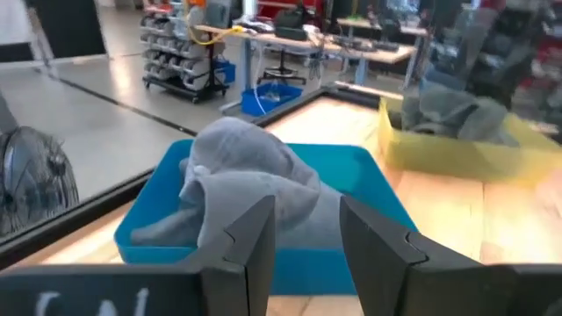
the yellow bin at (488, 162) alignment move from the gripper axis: right 28 centimeters; down 9 centimeters
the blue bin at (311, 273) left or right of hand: right
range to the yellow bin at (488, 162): 41 centimeters
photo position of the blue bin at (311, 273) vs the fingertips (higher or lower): lower
